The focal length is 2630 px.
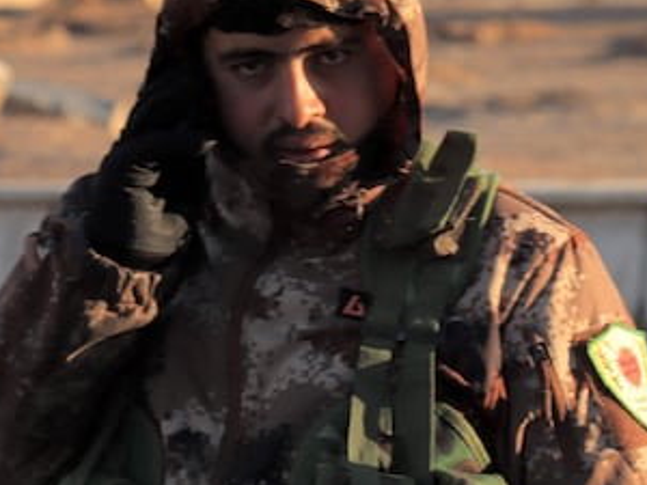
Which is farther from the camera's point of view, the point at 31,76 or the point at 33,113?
the point at 31,76

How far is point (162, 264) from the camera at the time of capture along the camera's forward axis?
9.77ft

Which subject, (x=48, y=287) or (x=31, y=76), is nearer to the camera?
(x=48, y=287)

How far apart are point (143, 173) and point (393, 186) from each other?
281 mm

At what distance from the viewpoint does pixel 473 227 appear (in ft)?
9.65

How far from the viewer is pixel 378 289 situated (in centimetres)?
291

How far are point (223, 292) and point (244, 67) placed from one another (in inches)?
10.3

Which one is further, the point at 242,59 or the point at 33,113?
the point at 33,113

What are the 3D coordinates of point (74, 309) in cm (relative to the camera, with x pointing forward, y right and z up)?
(290, -27, -7)

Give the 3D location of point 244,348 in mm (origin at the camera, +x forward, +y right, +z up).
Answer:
(2933, -87, -117)

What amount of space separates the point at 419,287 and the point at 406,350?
0.27 feet

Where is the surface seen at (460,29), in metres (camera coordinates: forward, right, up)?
(33.45, 1.74, 2.72)

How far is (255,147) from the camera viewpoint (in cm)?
299

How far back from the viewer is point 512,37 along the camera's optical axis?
1301 inches

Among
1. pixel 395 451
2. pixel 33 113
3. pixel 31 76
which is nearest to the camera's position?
pixel 395 451

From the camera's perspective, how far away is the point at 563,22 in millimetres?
36785

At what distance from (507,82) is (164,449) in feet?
77.0

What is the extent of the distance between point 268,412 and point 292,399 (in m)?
0.03

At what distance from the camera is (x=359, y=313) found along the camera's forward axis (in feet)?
9.57

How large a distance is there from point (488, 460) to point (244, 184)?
428 millimetres

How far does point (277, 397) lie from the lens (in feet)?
9.54

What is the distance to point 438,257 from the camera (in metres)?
2.91

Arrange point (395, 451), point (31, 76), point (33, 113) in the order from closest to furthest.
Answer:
point (395, 451) < point (33, 113) < point (31, 76)
